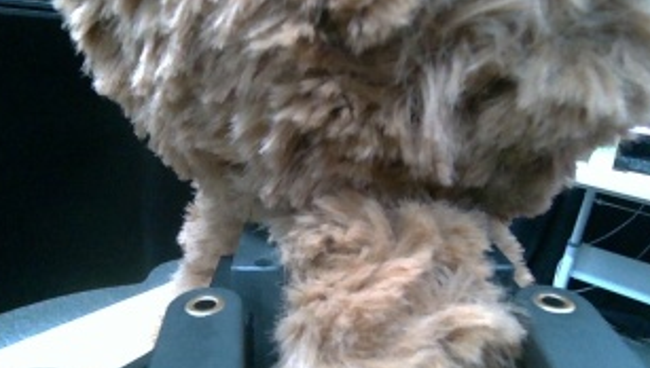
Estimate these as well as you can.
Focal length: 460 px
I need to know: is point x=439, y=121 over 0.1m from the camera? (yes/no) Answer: No
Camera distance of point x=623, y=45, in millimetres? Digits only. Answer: 64
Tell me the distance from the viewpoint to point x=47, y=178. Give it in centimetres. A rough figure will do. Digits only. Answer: 125
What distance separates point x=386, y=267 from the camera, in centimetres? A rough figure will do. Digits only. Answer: 7
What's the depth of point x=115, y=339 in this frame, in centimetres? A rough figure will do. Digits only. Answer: 60
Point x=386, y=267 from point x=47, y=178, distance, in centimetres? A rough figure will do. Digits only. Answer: 142
